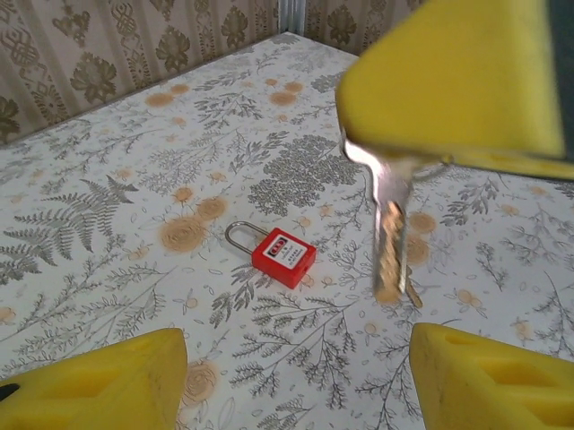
Suppose scene points in front of the lens get negative z values. Which object's z is the minimum of the two, the silver key near (388,242) or the red padlock? Return JSON. Answer: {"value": "the red padlock"}
If the silver key near (388,242) were pushed toward the left edge of the photo, would it get horizontally farther from the red padlock? Return JSON. Answer: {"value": "no"}
To switch this shot from landscape to portrait, suppose you rotate it a quarter turn to the right, clockwise. Would the red padlock then sit below or above the silver key near (388,242)? Return JSON. Answer: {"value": "above"}
If the arm drove the camera straight at either of the red padlock or the silver key near (388,242) at the same speed, which would leave more time to stop before impact? Return JSON. Answer: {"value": "the red padlock"}
